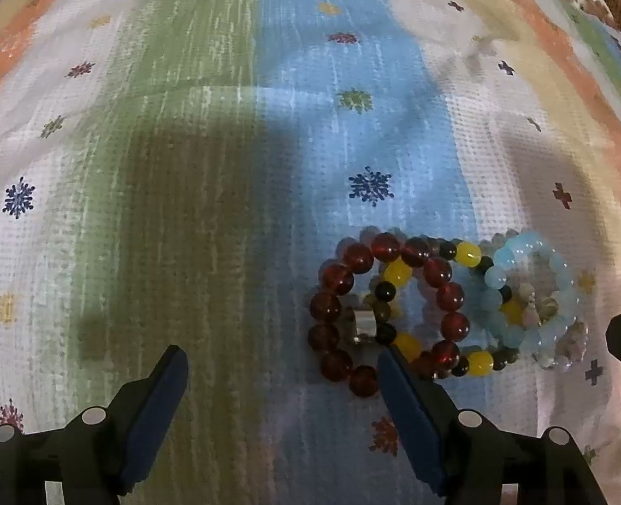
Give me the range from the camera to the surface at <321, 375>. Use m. 0.133 meters
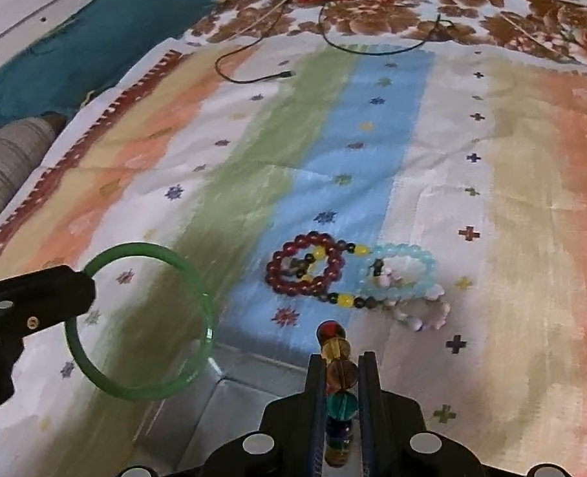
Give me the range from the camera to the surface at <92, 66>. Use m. 0.731 meters
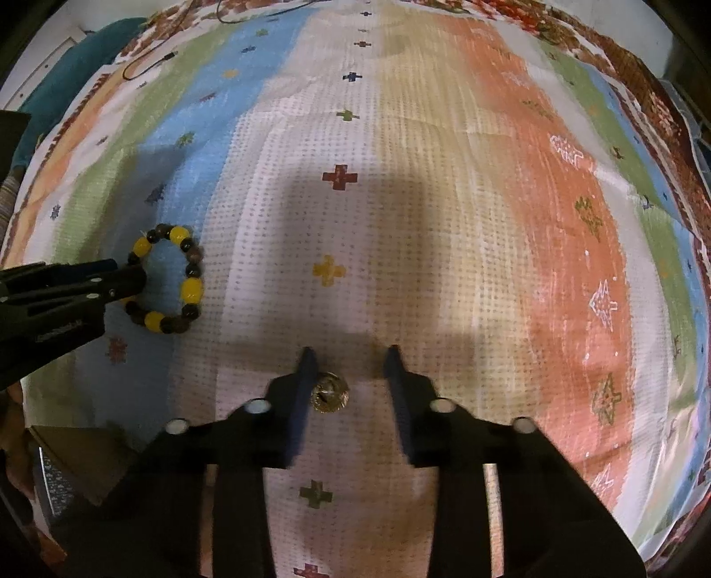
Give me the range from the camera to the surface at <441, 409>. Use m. 0.076 meters
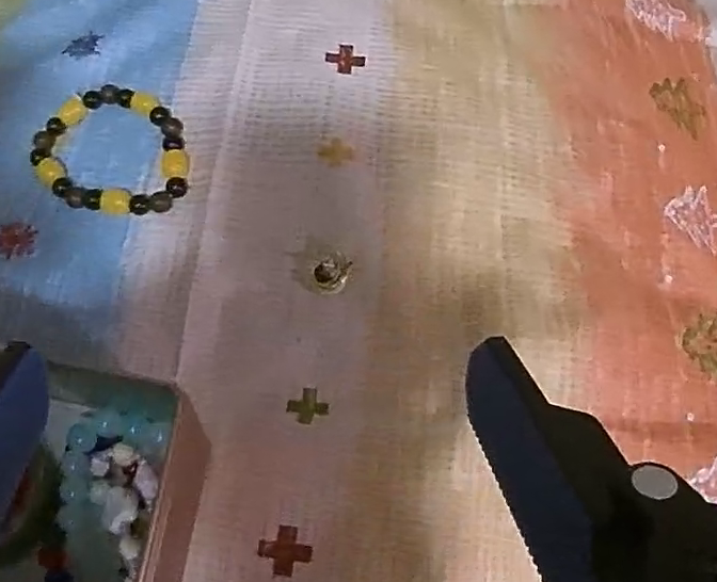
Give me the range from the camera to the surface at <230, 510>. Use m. 0.237 meters
